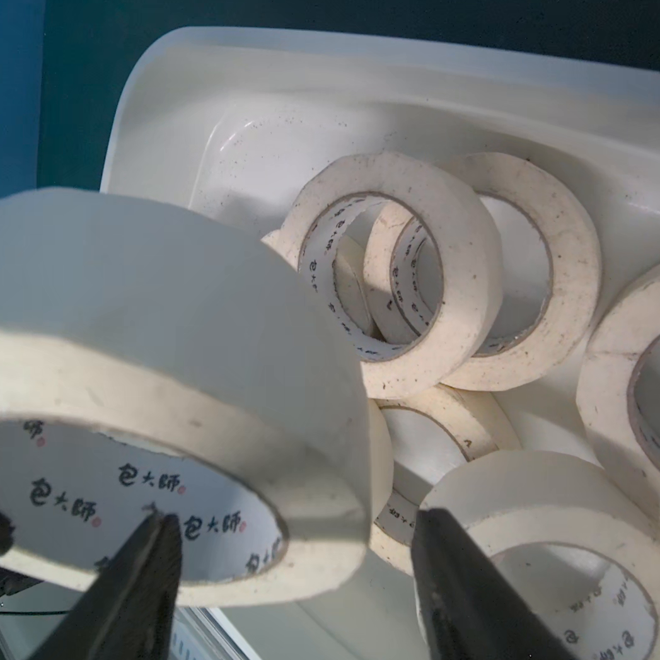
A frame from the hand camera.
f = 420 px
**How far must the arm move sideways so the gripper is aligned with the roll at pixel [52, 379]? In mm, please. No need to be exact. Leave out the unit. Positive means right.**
-39

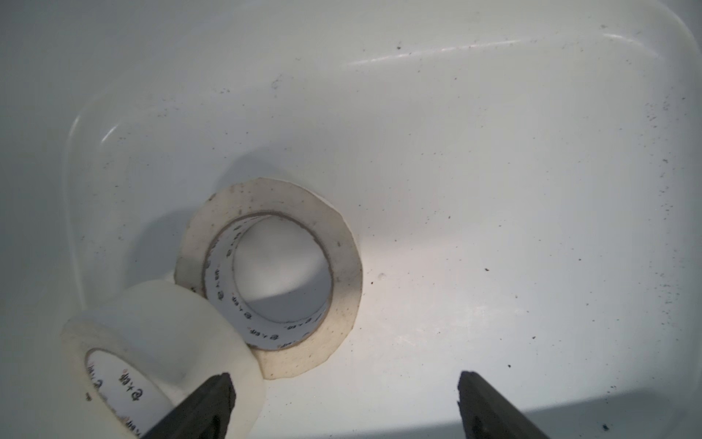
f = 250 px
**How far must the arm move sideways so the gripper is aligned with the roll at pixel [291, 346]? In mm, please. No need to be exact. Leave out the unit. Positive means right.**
-35

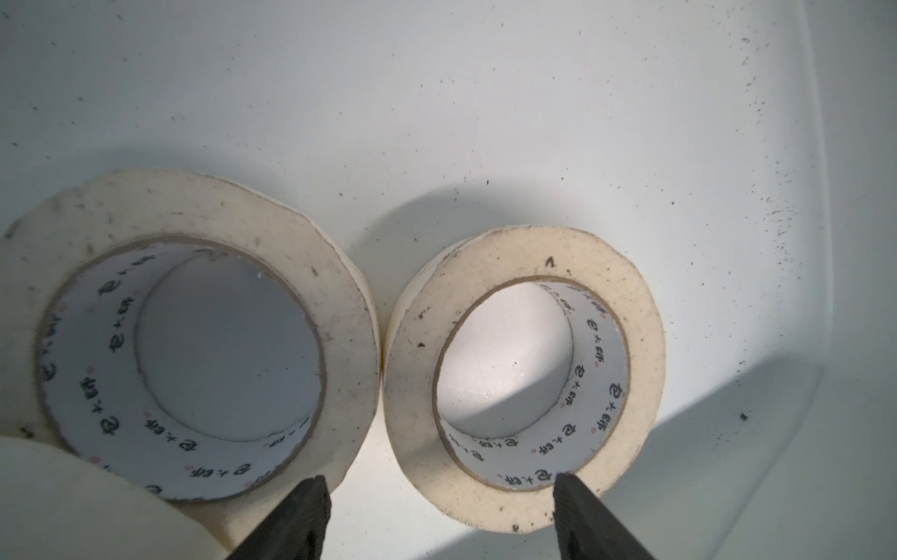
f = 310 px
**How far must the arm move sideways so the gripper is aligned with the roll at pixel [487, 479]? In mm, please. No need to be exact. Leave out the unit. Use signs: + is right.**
+16

